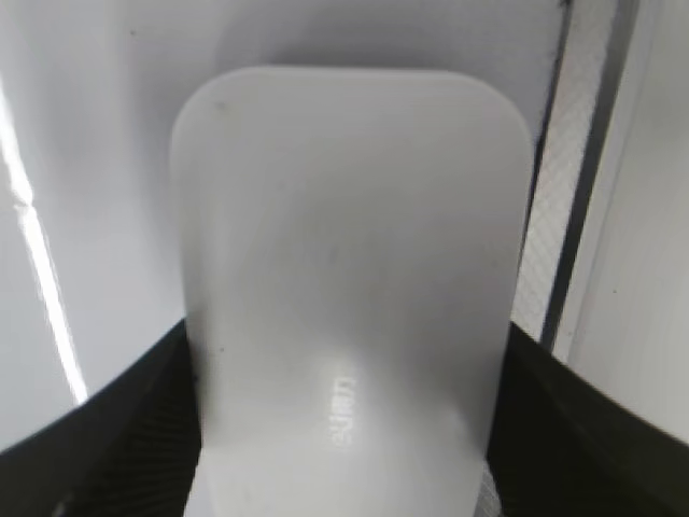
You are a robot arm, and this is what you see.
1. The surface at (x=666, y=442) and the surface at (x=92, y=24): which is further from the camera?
the surface at (x=92, y=24)
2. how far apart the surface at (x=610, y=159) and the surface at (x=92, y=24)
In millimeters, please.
approx. 128mm
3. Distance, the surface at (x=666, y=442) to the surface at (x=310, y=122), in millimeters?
approx. 70mm
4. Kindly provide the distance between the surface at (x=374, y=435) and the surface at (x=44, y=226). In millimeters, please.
approx. 103mm
